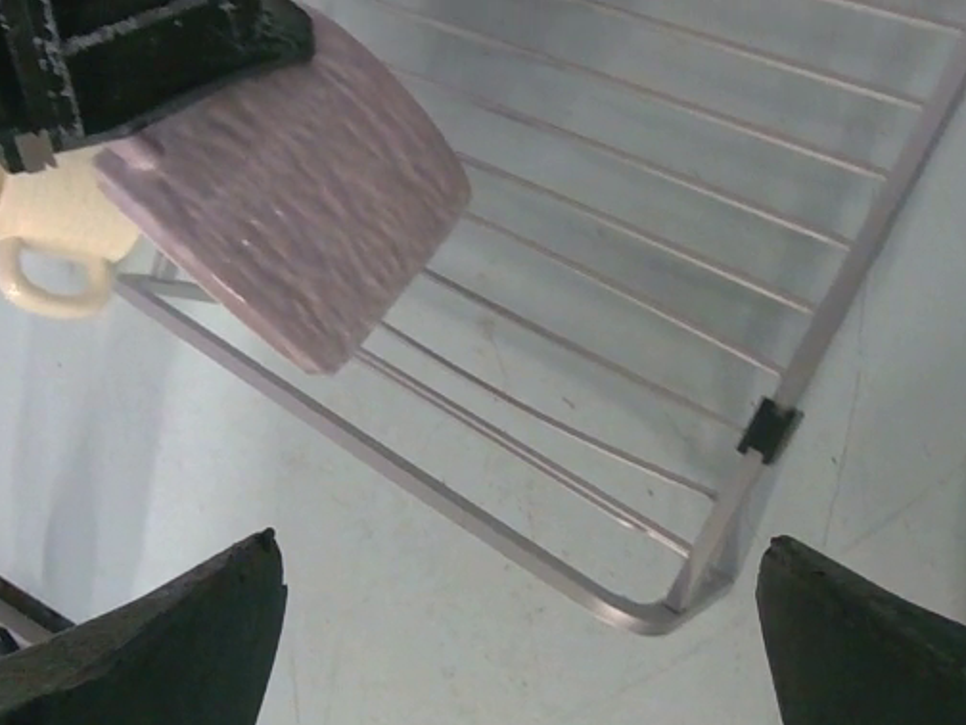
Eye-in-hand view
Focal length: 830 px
Question: If the pale mug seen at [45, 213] slid a bit leftward in the camera's view, would the room between it and the gripper become larger or smaller?
Answer: larger

Question: From the camera's view, which way would the pale mug have to be slid to move it away from the gripper, right or left?
Answer: left

